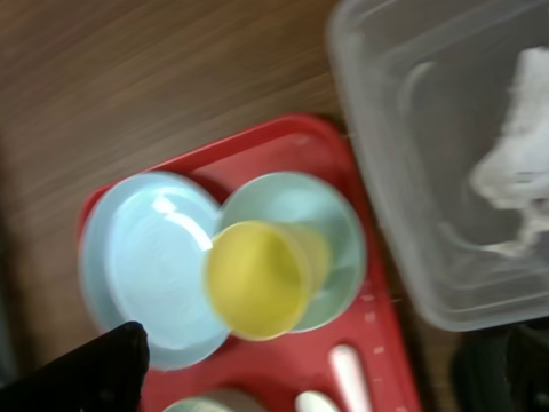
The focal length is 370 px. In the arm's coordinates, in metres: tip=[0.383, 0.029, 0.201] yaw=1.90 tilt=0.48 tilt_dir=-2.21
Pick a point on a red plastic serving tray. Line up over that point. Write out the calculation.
Red plastic serving tray: pixel (276, 367)
Where the gripper would land: (400, 240)
Offset right in the picture ≈ -0.109 m
Offset up in the picture ≈ -0.122 m
Picture right, in the arm's axes = (cos(yaw), sin(yaw)) = (cos(1.90), sin(1.90)) = (-0.323, 0.946)
Picture up, in the arm's axes = (-sin(yaw), cos(yaw)) = (-0.946, -0.323)
Move = offset right * picture right + offset up * picture up = -0.109 * (-0.323, 0.946) + (-0.122) * (-0.946, -0.323) = (0.151, -0.064) m
Target = tip + move = (0.383, 0.029) + (0.151, -0.064) = (0.534, -0.035) m
Distance to move = sqrt(0.151^2 + (-0.064)^2) = 0.164 m
Already lined up (within 0.02 m)? 0.164 >= 0.02, so no
